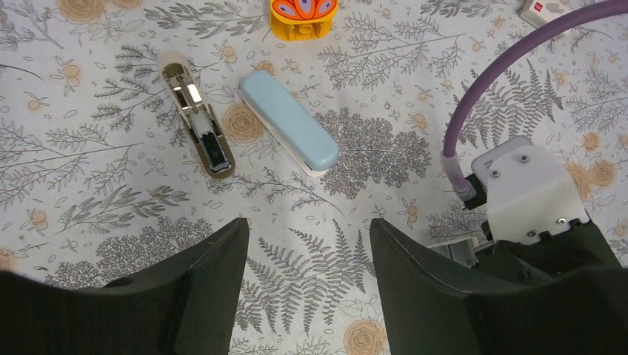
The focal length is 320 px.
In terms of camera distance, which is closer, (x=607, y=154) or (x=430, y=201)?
(x=430, y=201)

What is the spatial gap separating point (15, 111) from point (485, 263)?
0.38 meters

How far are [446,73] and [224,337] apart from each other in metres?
0.33

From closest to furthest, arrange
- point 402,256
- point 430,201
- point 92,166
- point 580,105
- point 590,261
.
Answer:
point 402,256 → point 590,261 → point 92,166 → point 430,201 → point 580,105

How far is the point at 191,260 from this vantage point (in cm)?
9.1

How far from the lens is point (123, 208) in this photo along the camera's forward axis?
0.28 m

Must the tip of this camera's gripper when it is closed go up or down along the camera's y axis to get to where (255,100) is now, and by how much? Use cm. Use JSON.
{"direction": "up", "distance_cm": 8.6}

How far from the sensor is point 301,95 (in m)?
0.31

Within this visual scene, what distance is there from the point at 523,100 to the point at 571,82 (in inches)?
2.72

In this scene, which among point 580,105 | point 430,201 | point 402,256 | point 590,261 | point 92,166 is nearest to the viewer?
point 402,256

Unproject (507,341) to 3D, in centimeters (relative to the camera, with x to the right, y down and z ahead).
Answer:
(3.1, 2.6, 5.1)

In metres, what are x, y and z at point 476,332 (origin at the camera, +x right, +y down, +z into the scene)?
(0.028, 0.027, 0.055)

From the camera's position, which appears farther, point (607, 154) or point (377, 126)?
point (607, 154)

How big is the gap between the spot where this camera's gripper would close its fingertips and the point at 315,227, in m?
0.16

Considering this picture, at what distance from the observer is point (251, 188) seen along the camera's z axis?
0.980ft

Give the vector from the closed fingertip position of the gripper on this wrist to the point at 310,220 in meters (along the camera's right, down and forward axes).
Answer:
(-0.002, 0.019, 0.156)

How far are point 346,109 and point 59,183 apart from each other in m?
0.27

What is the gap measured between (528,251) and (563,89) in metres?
0.24

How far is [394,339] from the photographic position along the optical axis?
108 millimetres

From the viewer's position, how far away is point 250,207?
298 mm

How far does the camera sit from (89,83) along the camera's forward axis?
284 millimetres

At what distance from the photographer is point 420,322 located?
82 millimetres

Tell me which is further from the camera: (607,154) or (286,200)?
(607,154)

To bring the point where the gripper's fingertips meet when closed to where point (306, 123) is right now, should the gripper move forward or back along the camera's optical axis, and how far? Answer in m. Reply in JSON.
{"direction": "forward", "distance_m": 0.110}

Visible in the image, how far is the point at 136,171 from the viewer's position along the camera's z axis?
11.19 inches

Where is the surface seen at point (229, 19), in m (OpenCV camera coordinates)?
(-0.083, -0.157, 0.308)

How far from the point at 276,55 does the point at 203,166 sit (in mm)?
129
